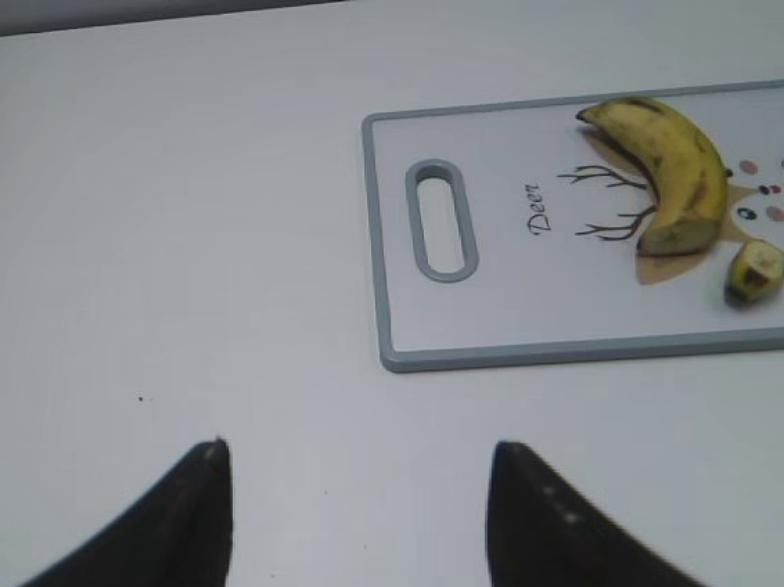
The axial distance from the jaws to the banana at pixel 679,158 is 32.6 cm.
The lateral shift required before the jaws line up with the banana at pixel 679,158 is 20.0 cm to the right.
